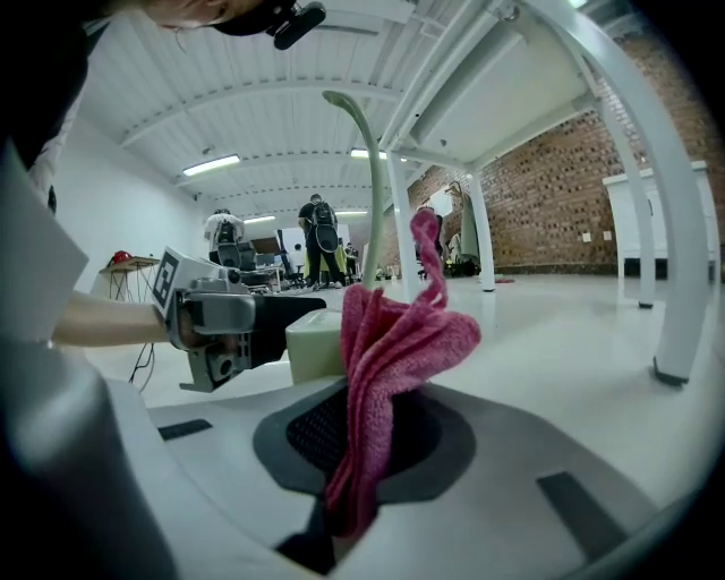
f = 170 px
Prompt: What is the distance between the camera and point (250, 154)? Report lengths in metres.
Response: 2.51

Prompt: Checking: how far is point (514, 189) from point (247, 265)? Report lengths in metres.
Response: 4.65

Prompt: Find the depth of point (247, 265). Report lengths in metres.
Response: 3.03

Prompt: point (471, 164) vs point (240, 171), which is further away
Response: point (240, 171)

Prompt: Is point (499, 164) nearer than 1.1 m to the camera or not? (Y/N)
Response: N.

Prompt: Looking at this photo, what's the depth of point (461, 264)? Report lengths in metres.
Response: 2.35

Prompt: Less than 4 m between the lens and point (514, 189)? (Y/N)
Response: Y.

